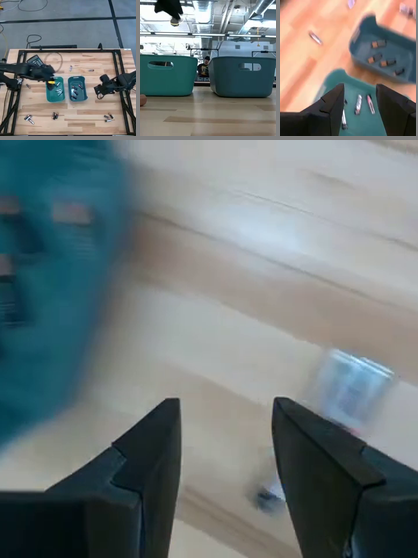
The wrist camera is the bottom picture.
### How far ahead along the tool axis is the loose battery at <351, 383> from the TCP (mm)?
About 92 millimeters.

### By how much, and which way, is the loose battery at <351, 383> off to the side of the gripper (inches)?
Right 3.1 inches.

